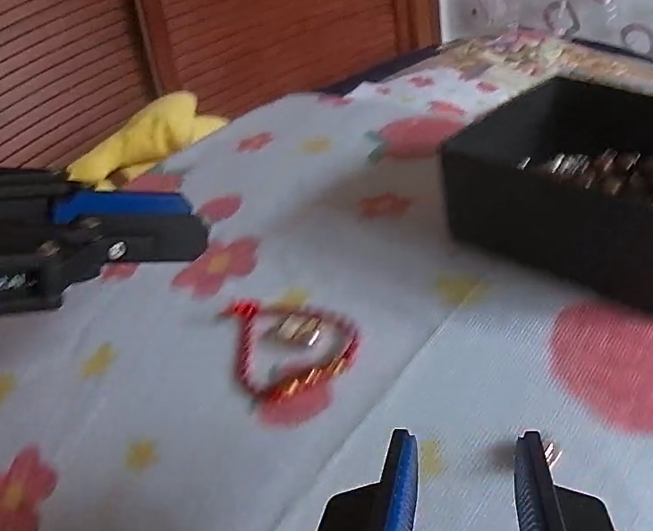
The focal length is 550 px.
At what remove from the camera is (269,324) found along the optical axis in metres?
0.266

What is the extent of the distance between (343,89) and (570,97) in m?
0.866

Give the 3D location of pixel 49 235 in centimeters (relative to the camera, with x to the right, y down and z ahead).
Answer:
(-9.2, -1.1, 16.6)

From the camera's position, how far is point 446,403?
0.203 meters

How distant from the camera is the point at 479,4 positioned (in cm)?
213.0

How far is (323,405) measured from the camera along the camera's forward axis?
21.7 centimetres

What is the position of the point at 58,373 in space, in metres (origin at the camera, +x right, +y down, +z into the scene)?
(-0.151, 0.054, 0.275)

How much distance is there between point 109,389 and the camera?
257mm

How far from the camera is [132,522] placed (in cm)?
19.2

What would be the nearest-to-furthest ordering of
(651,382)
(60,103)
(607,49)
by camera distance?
1. (651,382)
2. (60,103)
3. (607,49)

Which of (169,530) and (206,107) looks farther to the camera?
(206,107)

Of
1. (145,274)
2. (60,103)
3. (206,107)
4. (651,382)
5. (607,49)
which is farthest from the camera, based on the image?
(607,49)

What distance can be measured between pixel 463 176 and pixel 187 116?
22.08 inches

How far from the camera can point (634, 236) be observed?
196 millimetres

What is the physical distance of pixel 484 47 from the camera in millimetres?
1308

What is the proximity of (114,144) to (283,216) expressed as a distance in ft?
1.465

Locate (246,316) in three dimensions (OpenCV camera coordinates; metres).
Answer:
(-0.040, 0.024, 0.272)

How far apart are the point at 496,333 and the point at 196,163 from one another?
0.313 metres

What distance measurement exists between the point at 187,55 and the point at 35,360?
2.648 feet

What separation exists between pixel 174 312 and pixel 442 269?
144 millimetres

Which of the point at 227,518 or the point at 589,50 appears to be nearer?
the point at 227,518

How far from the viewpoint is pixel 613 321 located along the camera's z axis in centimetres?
21.4

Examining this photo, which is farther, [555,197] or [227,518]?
[555,197]
